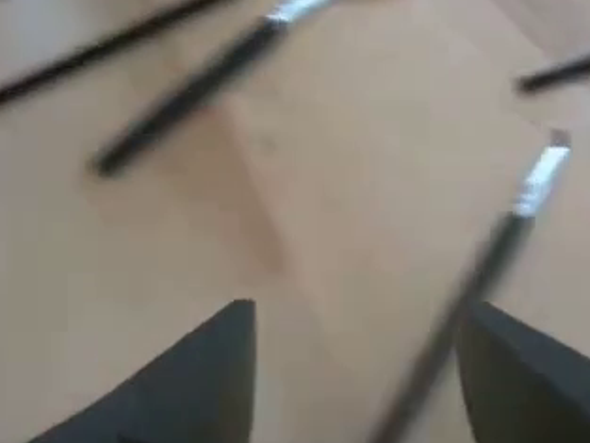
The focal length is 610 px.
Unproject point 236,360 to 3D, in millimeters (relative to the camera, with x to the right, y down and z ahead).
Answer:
(-8, 19, 83)

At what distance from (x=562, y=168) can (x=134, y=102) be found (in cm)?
13.5

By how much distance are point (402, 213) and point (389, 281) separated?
0.022 meters

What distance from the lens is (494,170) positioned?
17.4 cm

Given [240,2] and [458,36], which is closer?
[458,36]

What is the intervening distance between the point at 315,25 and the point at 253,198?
0.270 feet

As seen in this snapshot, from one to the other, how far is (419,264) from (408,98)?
2.47 inches

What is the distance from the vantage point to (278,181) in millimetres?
177

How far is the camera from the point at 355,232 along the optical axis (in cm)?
16.4

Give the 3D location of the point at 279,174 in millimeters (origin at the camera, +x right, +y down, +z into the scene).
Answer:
(-4, -14, 179)

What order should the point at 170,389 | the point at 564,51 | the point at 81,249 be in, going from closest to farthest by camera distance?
the point at 170,389 < the point at 81,249 < the point at 564,51

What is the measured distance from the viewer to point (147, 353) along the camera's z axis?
0.147m

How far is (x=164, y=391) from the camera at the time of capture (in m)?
0.070

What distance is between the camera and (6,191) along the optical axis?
0.183 m

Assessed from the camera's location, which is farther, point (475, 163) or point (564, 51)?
point (564, 51)

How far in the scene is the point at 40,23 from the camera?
0.771 ft

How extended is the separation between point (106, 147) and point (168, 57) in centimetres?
4.6

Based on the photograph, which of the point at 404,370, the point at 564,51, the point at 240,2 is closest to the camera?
the point at 404,370

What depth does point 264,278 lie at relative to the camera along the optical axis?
0.516ft

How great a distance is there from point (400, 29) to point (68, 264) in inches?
5.39

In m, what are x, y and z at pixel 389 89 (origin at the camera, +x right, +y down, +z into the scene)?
(0.031, -0.043, 0.198)

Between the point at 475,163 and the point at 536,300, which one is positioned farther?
the point at 475,163

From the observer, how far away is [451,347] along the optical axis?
142 millimetres
